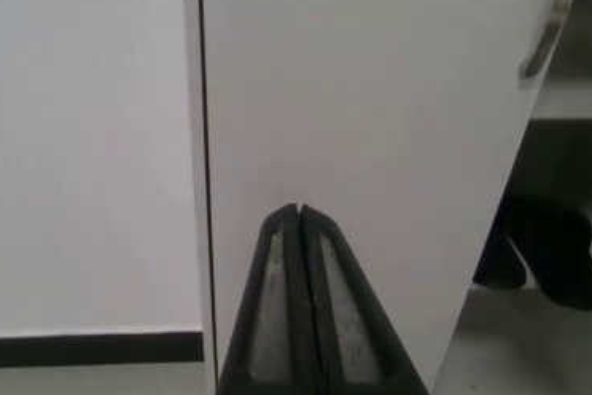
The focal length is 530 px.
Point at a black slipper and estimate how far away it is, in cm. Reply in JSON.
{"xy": [549, 228], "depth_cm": 57.9}
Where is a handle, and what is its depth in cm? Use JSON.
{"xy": [546, 42], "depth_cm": 31.7}
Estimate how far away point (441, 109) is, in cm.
33.8
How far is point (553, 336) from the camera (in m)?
0.688
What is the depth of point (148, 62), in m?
0.552
